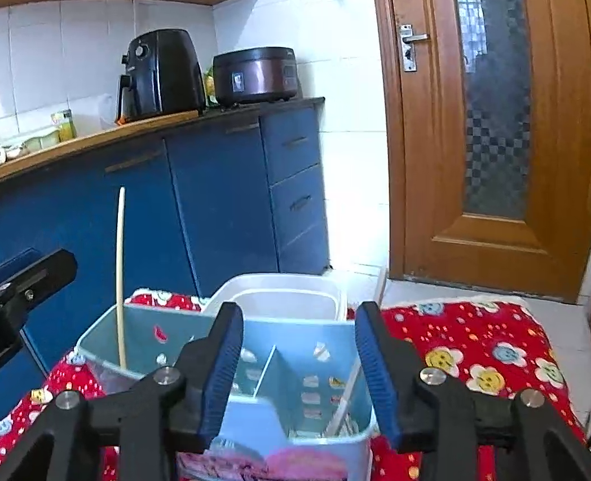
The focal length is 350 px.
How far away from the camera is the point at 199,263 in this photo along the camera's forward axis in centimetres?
90.1

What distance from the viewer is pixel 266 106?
1.024 m

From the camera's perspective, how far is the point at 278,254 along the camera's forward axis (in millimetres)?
1240

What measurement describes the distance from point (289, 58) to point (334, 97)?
0.863 ft

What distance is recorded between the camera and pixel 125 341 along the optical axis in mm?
238

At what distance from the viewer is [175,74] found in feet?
2.961

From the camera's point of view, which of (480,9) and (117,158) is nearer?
(117,158)

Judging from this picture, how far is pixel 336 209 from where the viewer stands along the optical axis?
1.507 meters

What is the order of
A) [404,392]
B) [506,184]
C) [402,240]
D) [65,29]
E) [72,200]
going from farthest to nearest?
[402,240], [506,184], [65,29], [72,200], [404,392]

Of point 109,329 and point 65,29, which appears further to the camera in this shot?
point 65,29

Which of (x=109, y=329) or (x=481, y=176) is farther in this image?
(x=481, y=176)

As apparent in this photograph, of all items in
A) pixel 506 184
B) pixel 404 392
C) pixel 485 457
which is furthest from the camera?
pixel 506 184

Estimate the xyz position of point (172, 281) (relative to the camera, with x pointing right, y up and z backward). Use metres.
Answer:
(-0.306, -0.105, -0.824)

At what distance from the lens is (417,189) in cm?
128.0

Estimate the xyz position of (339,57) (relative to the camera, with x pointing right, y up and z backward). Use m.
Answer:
(0.173, 0.711, -1.209)

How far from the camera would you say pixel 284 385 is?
222 millimetres

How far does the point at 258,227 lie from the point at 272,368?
91.6 centimetres

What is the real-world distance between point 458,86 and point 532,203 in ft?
1.673

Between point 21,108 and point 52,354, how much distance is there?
2.505ft

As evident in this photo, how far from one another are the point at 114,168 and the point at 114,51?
2.349 ft

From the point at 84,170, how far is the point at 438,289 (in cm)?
134.0

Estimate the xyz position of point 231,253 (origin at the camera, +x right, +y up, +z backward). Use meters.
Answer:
(-0.188, -0.038, -1.010)

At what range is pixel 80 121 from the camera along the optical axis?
3.135ft
